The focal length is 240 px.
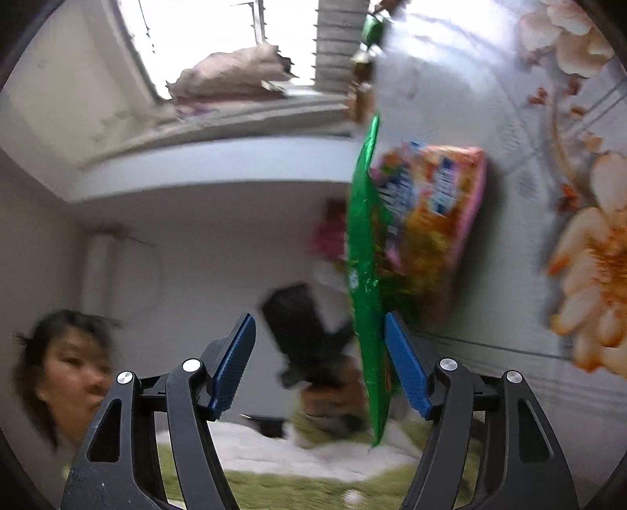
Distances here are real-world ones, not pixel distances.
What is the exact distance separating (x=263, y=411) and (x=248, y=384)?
0.21m

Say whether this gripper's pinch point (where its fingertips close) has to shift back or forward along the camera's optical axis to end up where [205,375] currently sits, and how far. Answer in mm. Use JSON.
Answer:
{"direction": "back", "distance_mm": 58}

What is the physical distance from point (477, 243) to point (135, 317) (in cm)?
196.9

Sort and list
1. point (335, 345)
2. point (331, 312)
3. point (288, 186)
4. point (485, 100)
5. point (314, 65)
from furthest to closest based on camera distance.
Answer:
point (314, 65)
point (331, 312)
point (288, 186)
point (335, 345)
point (485, 100)

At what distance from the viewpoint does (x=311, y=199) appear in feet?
4.05

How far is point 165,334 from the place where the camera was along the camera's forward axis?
135.9 cm

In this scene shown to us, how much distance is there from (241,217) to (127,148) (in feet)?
3.29

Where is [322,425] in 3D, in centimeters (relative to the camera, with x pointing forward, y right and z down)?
(26.5, 0.3, 22.3)

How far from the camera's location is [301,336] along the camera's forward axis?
27.2 cm

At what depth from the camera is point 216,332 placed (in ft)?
4.55

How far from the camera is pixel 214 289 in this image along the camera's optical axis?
144.2 cm

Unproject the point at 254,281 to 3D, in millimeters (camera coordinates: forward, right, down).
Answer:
(1462, -406, 150)

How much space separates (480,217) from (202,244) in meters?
1.64

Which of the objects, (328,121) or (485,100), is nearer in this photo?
(485,100)

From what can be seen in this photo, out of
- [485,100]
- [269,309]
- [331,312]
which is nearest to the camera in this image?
[485,100]

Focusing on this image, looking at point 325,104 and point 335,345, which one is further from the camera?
point 325,104

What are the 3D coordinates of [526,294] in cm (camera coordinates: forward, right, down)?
(7.4, 8.8, 1.6)

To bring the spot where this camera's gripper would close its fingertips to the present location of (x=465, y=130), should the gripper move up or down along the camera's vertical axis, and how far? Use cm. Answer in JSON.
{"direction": "up", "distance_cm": 11.5}

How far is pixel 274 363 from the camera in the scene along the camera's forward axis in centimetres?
134.4

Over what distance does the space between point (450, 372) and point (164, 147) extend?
5.483 feet

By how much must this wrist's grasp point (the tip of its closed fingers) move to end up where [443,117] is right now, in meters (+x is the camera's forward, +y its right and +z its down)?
(0.008, 0.088, -0.139)

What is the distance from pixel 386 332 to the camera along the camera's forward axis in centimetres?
11.0

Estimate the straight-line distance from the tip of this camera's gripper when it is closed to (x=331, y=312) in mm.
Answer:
1282

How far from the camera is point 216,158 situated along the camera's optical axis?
112.3 cm

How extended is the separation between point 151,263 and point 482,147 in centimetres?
189.7

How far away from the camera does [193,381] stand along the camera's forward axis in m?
0.07
